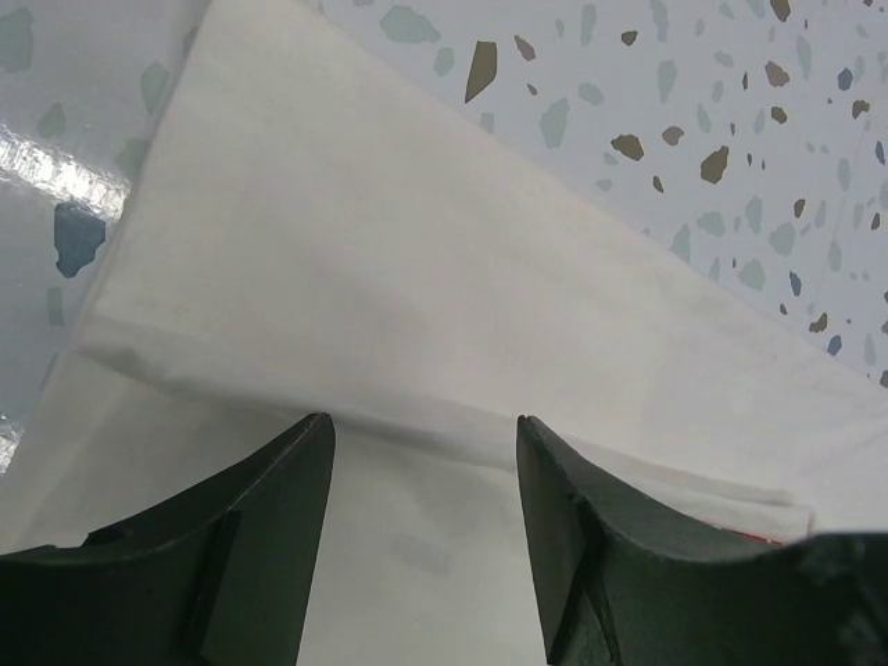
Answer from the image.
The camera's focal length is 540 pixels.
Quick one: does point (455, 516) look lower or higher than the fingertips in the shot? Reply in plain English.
Point (455, 516) is lower in the shot.
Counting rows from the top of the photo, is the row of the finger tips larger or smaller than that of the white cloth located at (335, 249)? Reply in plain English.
The row number is larger for the finger tips.
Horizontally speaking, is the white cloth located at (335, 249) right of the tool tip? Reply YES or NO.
NO
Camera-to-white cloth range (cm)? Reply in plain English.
The white cloth sits 18.3cm from the camera.
